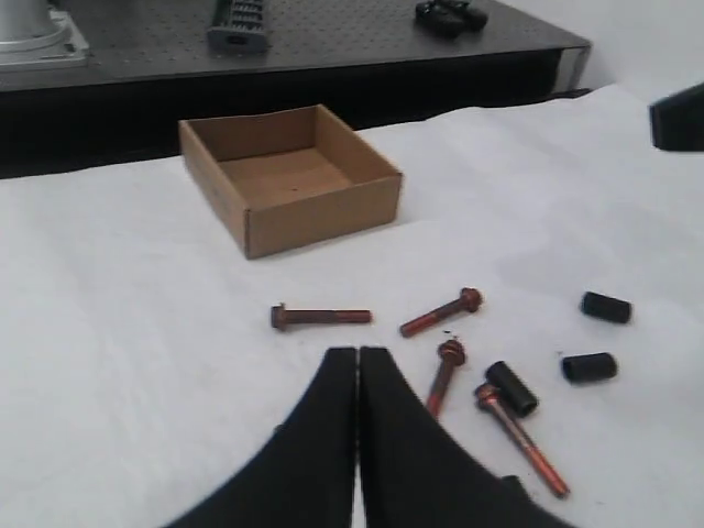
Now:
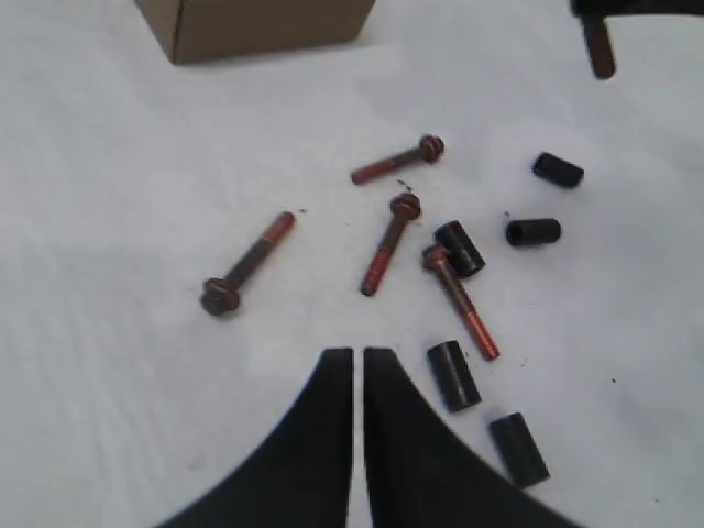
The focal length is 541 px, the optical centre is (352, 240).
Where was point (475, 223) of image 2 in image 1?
[527, 366]
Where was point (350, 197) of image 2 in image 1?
[400, 349]
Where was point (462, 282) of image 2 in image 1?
[519, 420]
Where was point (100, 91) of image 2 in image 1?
[190, 287]
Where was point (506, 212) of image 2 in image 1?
[558, 351]
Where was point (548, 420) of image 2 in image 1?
out of view
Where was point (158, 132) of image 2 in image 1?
[234, 313]
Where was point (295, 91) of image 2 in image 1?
[346, 268]
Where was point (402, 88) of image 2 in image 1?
[441, 254]
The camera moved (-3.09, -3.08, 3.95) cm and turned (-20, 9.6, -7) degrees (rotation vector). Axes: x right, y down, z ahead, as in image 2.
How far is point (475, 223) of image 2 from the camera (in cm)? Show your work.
In image 1: (527, 366)
Lens distortion: small
Corrected for the turn = (527, 366) rotated by (20, -9.6, 7) degrees = (423, 187)
Shift in x = 423 − 475 = -52 px
Pixels from centre = 423 − 352 = 71 px
Depth = (focal length × move right − pixels from centre × move ahead) ÷ shift = (541 × (-3.09) − 71 × 3.95) ÷ (-52) = (-1671.69 − 280.45) ÷ (-52) = -1952.14 ÷ (-52) = 37.5 cm
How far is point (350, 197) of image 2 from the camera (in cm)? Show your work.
In image 1: (400, 349)
Lens distortion: small
Corrected for the turn = (400, 349) rotated by (20, -9.6, 7) degrees = (306, 158)
Shift in x = 306 − 350 = -44 px
Pixels from centre = 306 − 352 = -46 px
Depth = (focal length × move right − pixels from centre × move ahead) ÷ shift = (541 × (-3.09) − (-46) × 3.95) ÷ (-44) = (-1671.69 − (-181.7)) ÷ (-44) = -1489.99 ÷ (-44) = 33.9 cm
